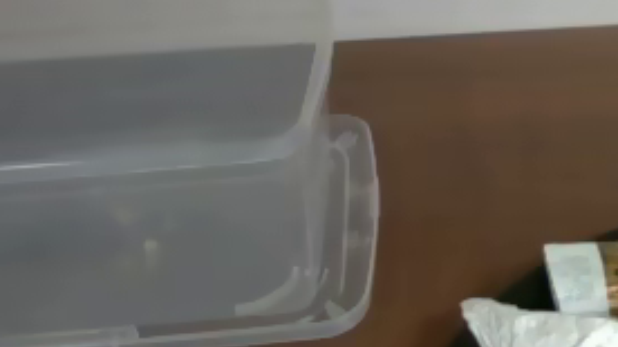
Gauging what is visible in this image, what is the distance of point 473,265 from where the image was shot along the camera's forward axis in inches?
14.38

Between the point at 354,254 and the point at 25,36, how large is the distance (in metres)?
0.414

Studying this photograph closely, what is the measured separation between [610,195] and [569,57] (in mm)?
190

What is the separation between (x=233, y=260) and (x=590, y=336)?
0.516 feet

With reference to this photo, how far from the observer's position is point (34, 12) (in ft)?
2.120

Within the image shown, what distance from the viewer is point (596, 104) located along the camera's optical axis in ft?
1.582

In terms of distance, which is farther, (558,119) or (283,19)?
(283,19)

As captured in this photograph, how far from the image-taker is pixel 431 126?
0.486m

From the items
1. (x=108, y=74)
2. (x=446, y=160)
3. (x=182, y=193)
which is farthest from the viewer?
(x=108, y=74)

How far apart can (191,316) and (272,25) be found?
0.331 metres

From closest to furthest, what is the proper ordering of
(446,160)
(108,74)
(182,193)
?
1. (182,193)
2. (446,160)
3. (108,74)

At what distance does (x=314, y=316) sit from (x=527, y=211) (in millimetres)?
135

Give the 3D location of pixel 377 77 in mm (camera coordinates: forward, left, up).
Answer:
(559, -54, 75)

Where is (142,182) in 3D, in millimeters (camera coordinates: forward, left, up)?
(300, 63, -3)

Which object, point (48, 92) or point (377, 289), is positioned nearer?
point (377, 289)

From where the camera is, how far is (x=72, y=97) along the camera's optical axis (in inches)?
19.58

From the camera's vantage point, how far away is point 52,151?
515 millimetres

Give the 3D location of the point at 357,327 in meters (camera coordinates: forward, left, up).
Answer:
(0.342, -0.024, -0.071)

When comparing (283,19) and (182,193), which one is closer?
(182,193)

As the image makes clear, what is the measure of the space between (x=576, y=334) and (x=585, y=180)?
0.167m

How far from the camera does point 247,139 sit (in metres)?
0.499

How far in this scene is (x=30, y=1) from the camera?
25.21 inches

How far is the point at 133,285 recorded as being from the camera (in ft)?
1.149
